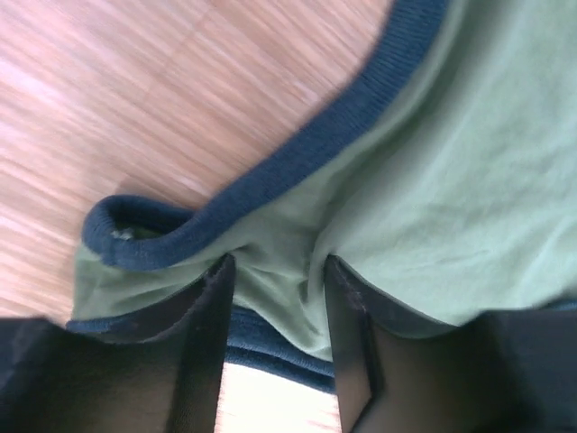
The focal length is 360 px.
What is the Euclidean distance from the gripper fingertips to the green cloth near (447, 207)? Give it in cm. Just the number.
7.4
